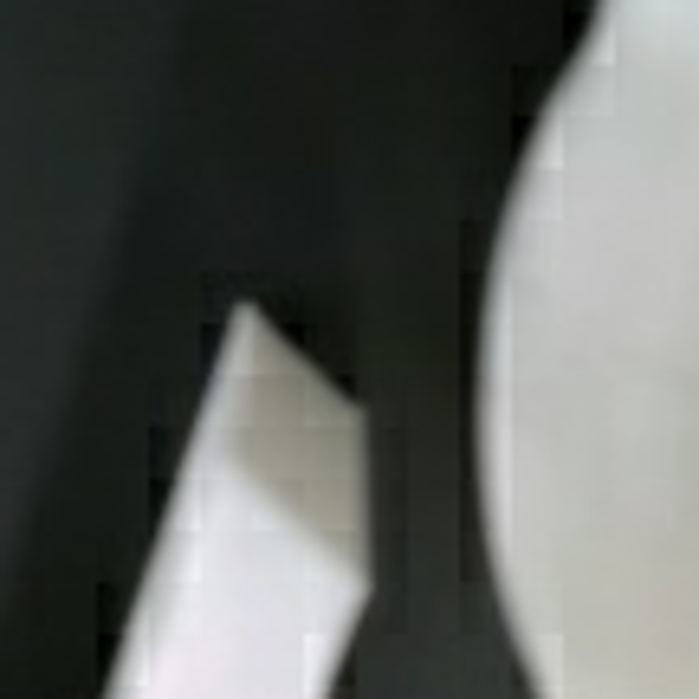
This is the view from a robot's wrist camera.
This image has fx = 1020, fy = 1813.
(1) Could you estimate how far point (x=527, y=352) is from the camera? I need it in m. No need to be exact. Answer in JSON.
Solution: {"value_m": 0.11}
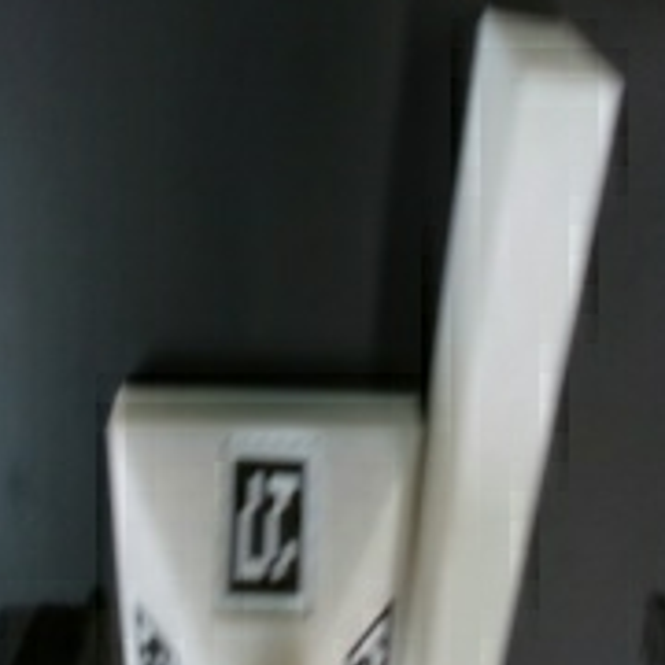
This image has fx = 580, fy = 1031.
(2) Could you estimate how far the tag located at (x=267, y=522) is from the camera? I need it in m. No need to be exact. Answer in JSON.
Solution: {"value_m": 0.16}
